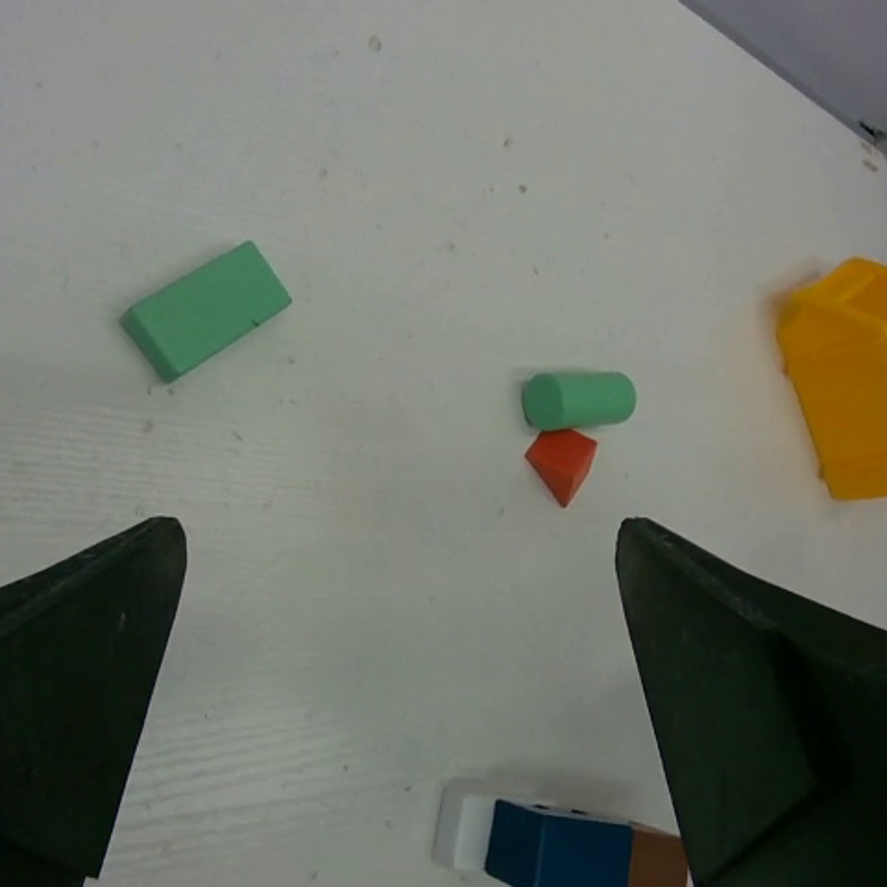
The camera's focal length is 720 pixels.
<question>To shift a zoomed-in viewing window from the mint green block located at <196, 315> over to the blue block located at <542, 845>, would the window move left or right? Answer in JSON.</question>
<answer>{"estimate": "right"}</answer>
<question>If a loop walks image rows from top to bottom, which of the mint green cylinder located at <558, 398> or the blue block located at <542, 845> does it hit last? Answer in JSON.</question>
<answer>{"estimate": "the blue block"}</answer>
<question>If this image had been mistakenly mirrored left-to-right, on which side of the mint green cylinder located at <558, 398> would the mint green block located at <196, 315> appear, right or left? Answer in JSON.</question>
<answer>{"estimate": "right"}</answer>
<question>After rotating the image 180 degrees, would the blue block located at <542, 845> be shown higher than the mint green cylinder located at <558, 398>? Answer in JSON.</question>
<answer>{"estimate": "yes"}</answer>
